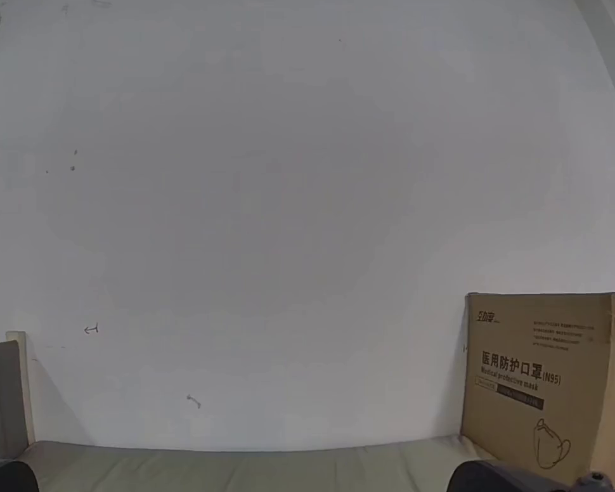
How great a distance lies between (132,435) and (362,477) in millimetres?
727

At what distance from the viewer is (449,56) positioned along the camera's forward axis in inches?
53.17

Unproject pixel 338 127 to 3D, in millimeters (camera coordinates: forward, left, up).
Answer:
(1216, -116, 407)

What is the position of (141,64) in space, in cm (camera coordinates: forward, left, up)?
(113.6, 57.0, 68.9)

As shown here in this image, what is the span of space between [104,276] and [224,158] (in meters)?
0.544

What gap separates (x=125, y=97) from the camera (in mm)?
1108

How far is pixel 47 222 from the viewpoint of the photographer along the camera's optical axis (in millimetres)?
999

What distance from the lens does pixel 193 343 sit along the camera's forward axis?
3.382 ft

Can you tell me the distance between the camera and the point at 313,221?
1152mm

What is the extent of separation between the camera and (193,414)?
0.995 meters

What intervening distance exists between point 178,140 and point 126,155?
182mm

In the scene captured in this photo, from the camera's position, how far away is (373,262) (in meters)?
1.169

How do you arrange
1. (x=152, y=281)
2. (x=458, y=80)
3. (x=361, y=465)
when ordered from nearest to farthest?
(x=361, y=465)
(x=152, y=281)
(x=458, y=80)

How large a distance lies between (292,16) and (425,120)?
2.096 ft

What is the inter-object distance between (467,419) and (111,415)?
1.226m

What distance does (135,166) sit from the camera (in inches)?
42.50

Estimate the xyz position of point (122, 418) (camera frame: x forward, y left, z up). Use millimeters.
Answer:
(950, 579, -547)

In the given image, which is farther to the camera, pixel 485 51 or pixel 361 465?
pixel 485 51

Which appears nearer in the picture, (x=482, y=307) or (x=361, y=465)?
(x=361, y=465)

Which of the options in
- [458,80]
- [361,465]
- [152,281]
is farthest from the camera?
[458,80]

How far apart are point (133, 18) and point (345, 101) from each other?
0.900 meters

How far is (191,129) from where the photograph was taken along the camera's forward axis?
1129mm

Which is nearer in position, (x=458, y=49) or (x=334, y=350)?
(x=334, y=350)
